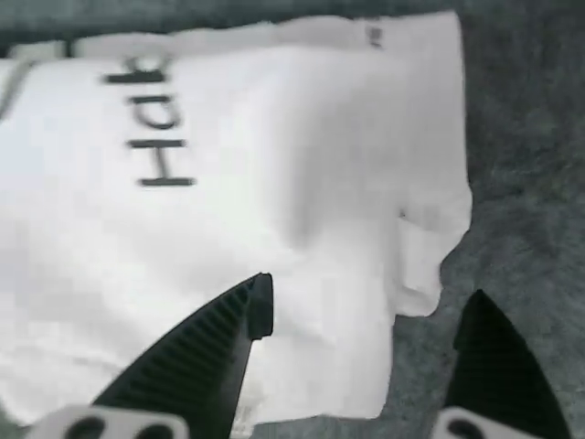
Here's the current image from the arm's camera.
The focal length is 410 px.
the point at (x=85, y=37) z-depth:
0.130 meters
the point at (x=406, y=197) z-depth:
0.143 meters
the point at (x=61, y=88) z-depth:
0.133 meters
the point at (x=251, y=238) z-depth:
0.150 meters
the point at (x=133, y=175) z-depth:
0.144 meters
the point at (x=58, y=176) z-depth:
0.146 meters
